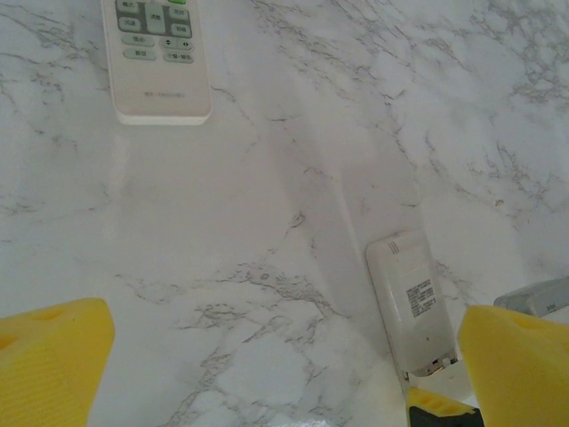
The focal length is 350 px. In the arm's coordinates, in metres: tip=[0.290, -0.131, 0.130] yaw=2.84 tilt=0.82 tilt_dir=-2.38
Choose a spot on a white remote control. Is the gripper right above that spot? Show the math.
White remote control: at (155, 44)
Going straight down, the gripper lands at: (191, 294)
Gap right in the picture ≈ -0.032 m
Gap up in the picture ≈ 0.138 m
Picture right, in the arm's axes = (cos(yaw), sin(yaw)) = (cos(2.84), sin(2.84)) = (-0.955, 0.297)
Picture up, in the arm's axes = (-sin(yaw), cos(yaw)) = (-0.297, -0.955)
Move = gap right × picture right + gap up × picture up = -0.032 × (-0.955, 0.297) + 0.138 × (-0.297, -0.955) = (-0.010, -0.141) m
Target = tip + move = (0.290, -0.131) + (-0.010, -0.141) = (0.280, -0.272) m
Length of the move = √((-0.010)² + (-0.141)²) = 0.141 m
Lined up (within 0.02 m)? 0.141 ≥ 0.02, so no
